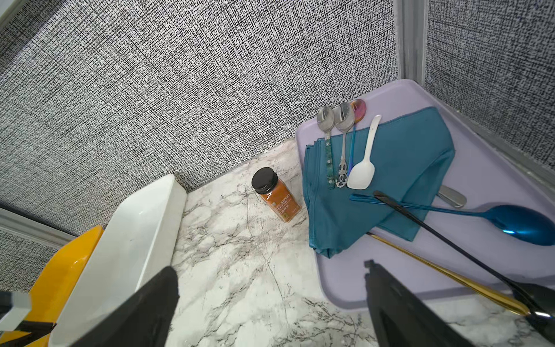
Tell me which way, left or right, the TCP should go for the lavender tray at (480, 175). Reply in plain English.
The lateral correction needed for the lavender tray at (480, 175) is to the right.
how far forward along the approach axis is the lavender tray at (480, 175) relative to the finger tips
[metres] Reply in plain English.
Along where the gripper points, the separation between its tips and the lavender tray at (480, 175) is 0.174 m.
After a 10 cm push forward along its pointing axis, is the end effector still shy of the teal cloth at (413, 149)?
Yes
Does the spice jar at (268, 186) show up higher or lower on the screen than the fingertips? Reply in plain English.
The spice jar at (268, 186) is higher in the shot.
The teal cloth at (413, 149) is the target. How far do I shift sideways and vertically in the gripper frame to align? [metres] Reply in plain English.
The in-plane displacement from the gripper axis to the teal cloth at (413, 149) amounts to 0.236 m right and 0.031 m down.
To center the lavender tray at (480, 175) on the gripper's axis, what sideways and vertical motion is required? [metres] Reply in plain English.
The in-plane displacement from the gripper axis to the lavender tray at (480, 175) amounts to 0.287 m right and 0.039 m down.
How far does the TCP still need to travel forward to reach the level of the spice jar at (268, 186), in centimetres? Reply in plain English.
The approach depth from the fingertips to the spice jar at (268, 186) is about 20.5 cm.
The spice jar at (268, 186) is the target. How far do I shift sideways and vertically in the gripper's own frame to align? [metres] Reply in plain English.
To center the spice jar at (268, 186) on the tool axis, the gripper moves 0.005 m left and 0.075 m down.
